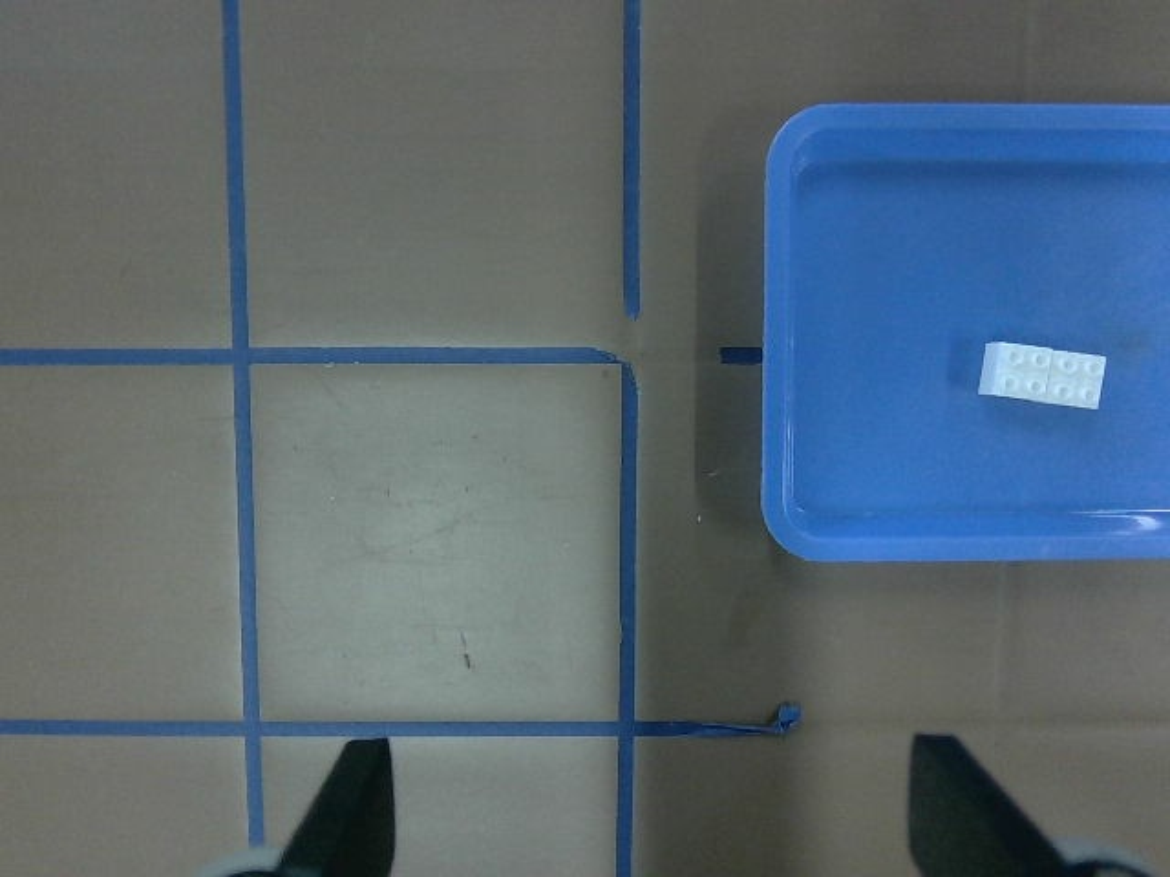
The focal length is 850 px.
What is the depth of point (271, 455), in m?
0.534
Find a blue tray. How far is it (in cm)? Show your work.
Location: (940, 229)
Edges: (966, 106), (966, 558)
Span in the image = 558 - 106 = 452 px
Physical span ≈ 26.3 cm
Depth = focal length × physical span / span in the image = 850 × 26.3 / 452 = 49.5 cm
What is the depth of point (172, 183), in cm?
52.0
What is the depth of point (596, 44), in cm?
51.3
